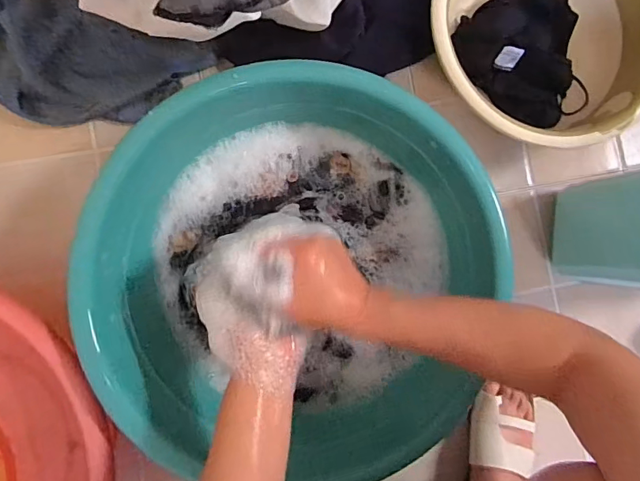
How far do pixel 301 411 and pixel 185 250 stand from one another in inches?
9.34

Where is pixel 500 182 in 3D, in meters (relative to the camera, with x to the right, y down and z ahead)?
(0.285, -0.091, 0.665)

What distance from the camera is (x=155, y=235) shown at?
0.549m

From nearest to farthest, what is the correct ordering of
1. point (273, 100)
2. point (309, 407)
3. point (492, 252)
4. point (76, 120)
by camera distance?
point (492, 252), point (273, 100), point (309, 407), point (76, 120)

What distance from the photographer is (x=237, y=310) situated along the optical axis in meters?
0.393

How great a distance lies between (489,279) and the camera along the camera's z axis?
18.20 inches

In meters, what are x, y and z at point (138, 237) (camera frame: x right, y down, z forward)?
(-0.190, -0.005, 0.519)

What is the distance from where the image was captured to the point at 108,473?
19.70 inches

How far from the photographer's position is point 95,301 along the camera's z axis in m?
0.472

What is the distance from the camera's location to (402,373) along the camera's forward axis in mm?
557

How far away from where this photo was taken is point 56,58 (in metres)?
0.612

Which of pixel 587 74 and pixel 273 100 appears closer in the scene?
pixel 273 100

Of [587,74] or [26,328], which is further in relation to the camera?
[587,74]

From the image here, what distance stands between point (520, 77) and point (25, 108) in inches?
26.02

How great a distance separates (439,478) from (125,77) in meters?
0.696

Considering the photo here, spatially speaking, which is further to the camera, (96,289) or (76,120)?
(76,120)

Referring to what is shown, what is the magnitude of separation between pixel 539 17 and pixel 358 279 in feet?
1.590

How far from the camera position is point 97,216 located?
1.532 feet

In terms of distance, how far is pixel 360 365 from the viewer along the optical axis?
56.8 centimetres

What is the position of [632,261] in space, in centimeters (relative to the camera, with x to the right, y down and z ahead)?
(33.0, 2.3, 43.3)

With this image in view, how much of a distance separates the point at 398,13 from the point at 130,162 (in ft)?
1.235

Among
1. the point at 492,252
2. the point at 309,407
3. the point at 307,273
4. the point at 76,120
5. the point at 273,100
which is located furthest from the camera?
the point at 76,120

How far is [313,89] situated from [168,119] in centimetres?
15.3
